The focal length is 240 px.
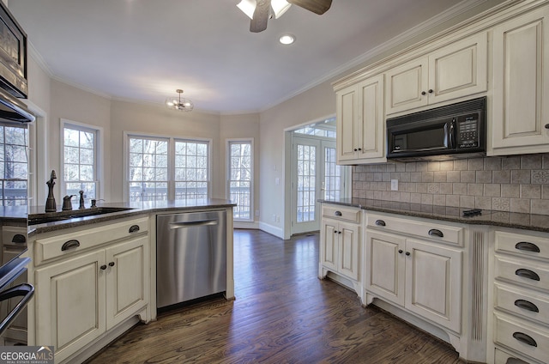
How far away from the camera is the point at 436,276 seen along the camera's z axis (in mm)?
1765

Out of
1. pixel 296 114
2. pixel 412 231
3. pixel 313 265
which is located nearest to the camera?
pixel 412 231

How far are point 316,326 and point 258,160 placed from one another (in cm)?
403

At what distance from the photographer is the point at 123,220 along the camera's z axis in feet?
5.90

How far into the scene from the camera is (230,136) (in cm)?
570

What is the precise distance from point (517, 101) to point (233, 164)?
4909mm

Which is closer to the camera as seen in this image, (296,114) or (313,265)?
(313,265)

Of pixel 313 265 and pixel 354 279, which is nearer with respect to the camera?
pixel 354 279

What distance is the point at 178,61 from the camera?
3.21 meters

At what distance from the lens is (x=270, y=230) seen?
511 cm

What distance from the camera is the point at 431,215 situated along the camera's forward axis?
1.78 meters

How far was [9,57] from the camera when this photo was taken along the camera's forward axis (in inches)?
47.5

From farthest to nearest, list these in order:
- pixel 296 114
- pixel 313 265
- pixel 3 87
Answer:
1. pixel 296 114
2. pixel 313 265
3. pixel 3 87

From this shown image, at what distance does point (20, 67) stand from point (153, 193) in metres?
4.12

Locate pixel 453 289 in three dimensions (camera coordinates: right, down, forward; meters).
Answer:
(1.25, 0.75, 1.67)

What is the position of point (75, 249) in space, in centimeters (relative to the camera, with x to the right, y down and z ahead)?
(-122, 41, 148)

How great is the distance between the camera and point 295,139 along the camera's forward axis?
4852 millimetres

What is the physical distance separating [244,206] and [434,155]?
429 centimetres

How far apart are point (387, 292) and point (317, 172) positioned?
130 inches

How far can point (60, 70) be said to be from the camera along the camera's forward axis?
352cm

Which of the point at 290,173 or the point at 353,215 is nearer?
the point at 353,215

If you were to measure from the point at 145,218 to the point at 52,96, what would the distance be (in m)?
3.30

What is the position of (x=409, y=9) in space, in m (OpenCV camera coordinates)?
(1.22, -1.56, 2.17)
